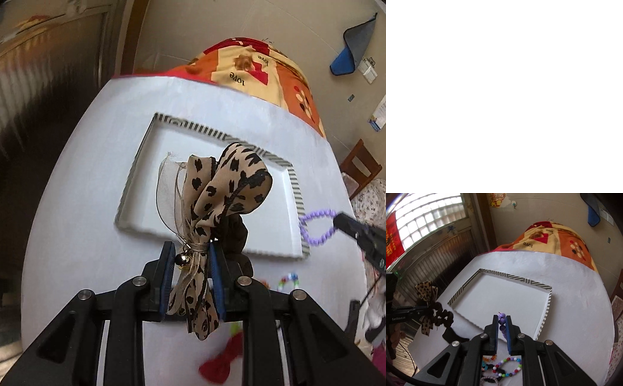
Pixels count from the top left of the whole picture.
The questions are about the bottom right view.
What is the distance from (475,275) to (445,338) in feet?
0.962

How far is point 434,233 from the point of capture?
0.311 metres

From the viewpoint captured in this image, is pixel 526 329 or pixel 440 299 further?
pixel 440 299

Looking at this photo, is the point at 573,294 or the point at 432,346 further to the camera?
the point at 573,294

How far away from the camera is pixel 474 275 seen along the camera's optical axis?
393 millimetres

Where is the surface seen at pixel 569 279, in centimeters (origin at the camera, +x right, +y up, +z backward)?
(29.6, 6.7, -30.5)

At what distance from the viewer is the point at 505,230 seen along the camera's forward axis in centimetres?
64.6

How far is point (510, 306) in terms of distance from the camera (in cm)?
30.1

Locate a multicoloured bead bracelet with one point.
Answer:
[507, 366]

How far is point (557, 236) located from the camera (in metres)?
0.399

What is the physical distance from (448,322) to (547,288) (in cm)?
32.2

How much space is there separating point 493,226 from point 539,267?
2.020 feet

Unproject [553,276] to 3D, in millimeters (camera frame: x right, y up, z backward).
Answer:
(221, 74, -330)

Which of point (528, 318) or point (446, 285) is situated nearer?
point (528, 318)

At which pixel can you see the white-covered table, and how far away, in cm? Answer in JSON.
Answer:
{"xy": [571, 289], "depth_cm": 29.1}

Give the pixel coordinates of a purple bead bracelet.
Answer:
[502, 320]

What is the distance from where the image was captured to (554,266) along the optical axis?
0.335 metres

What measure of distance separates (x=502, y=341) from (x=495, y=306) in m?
0.121

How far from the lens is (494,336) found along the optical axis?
79 millimetres

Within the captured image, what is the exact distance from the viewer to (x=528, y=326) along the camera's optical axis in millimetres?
247
